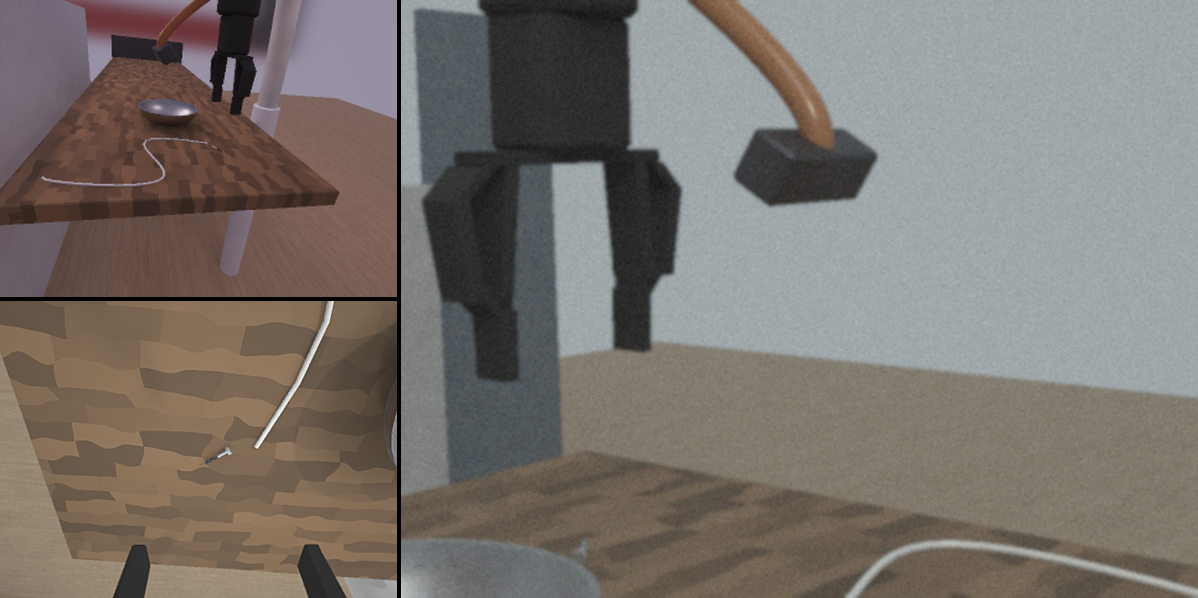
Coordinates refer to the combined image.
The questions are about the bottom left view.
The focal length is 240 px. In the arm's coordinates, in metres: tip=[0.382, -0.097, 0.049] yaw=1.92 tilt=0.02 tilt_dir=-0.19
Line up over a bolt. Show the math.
Bolt: pixel (220, 455)
Spot straight below the gripper: (218, 457)
Offset right in the image: about 0.001 m
Offset up in the image: about 0.005 m
Image right, in the arm's axes = (cos(yaw), sin(yaw)) = (cos(1.92), sin(1.92)) = (-0.342, 0.940)
Image up, in the arm's axes = (-sin(yaw), cos(yaw)) = (-0.940, -0.342)
Move = offset right * image right + offset up * image up = 0.001 * (-0.342, 0.940) + 0.005 * (-0.940, -0.342) = (-0.005, -0.001) m
Target = tip + move = (0.382, -0.097) + (-0.005, -0.001) = (0.377, -0.098) m
Length of the move = sqrt((-0.005)^2 + (-0.001)^2) = 0.005 m
Lined up before moving (within 0.02 m)? 0.005 < 0.02, so yes
